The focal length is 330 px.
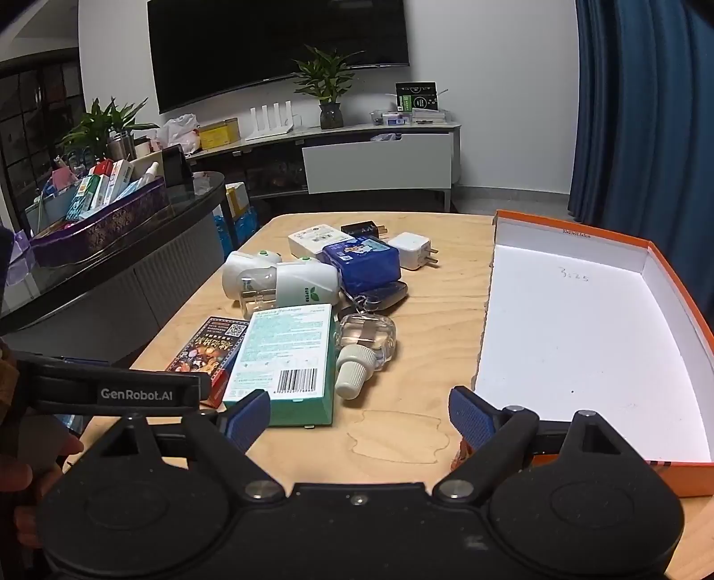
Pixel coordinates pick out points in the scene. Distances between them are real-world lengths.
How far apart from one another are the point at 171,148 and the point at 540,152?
168.7cm

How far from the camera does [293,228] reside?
505 millimetres

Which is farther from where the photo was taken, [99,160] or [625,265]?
[99,160]

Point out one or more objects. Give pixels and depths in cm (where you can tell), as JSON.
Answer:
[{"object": "white charger", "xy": [413, 250], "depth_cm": 35.8}, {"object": "blue tin", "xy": [362, 263], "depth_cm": 29.7}, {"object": "TV cabinet", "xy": [357, 147], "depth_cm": 118.3}, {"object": "clear refill bottle", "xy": [366, 344]}, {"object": "key fob", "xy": [379, 297], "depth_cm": 29.5}]

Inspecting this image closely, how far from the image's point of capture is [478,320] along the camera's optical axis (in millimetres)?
287

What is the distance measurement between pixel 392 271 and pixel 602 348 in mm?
209

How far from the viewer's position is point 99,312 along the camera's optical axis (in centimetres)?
42.2

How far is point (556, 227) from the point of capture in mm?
355

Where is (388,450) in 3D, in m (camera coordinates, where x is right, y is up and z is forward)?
(0.017, -0.082, 0.188)

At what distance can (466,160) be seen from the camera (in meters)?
1.559

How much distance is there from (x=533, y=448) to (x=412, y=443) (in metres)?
0.119

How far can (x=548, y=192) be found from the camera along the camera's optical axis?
5.122ft

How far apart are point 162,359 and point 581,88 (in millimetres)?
1877

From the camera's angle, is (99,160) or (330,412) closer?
(330,412)

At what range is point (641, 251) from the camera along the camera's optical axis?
30.9 centimetres

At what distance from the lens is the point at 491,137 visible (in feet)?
4.742

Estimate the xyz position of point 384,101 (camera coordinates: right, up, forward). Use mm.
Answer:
(124, 1063, 1409)

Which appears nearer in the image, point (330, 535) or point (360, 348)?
point (330, 535)
